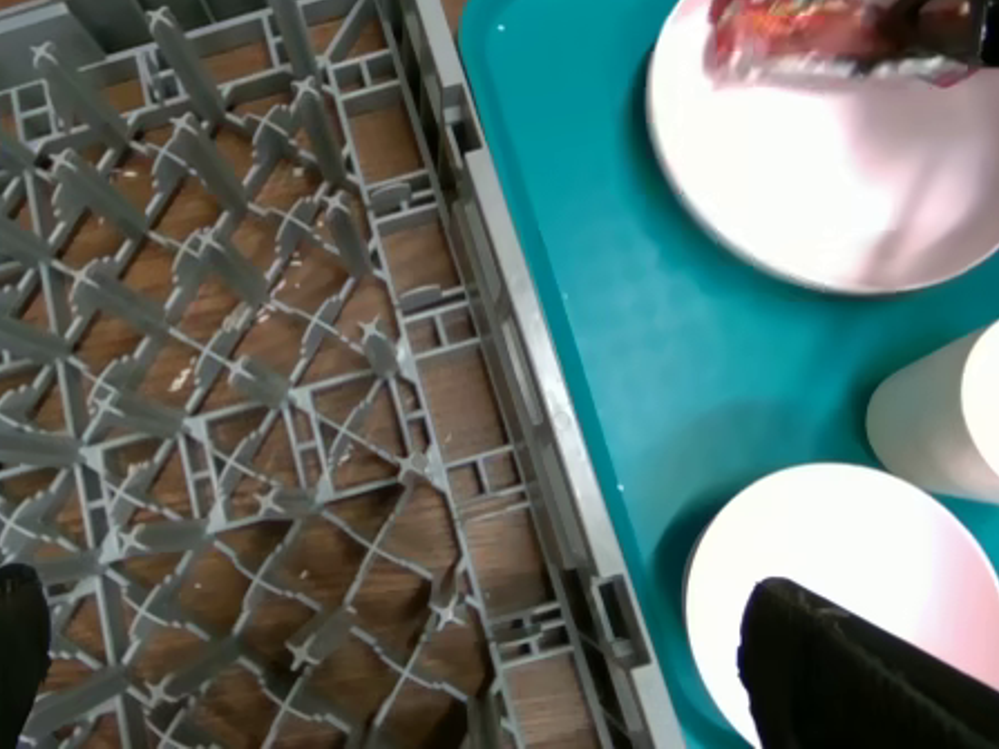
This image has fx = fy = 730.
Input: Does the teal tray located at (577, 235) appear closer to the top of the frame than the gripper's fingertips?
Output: yes
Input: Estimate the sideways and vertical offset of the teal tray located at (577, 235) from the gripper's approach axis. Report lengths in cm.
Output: right: 9.0 cm and down: 3.8 cm
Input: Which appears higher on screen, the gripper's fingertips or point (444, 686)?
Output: the gripper's fingertips
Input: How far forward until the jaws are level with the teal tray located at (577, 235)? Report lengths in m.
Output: 0.282 m
